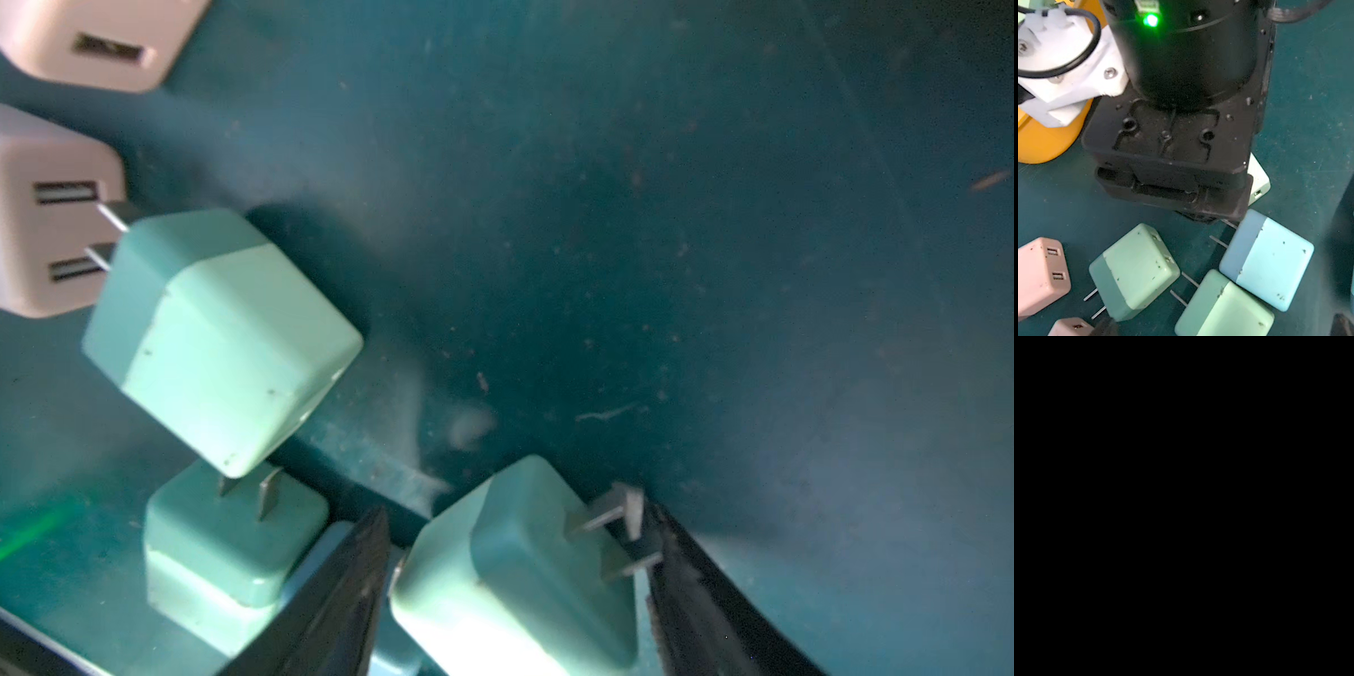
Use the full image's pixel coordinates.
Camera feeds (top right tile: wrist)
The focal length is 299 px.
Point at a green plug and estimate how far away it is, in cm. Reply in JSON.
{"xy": [1134, 271], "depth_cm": 18.3}
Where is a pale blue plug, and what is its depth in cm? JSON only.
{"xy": [1269, 261], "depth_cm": 16.9}
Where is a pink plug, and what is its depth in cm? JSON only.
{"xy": [1028, 280], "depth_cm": 19.7}
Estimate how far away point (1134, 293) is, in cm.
17.9
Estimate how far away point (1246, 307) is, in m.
0.165
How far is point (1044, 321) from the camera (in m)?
0.212
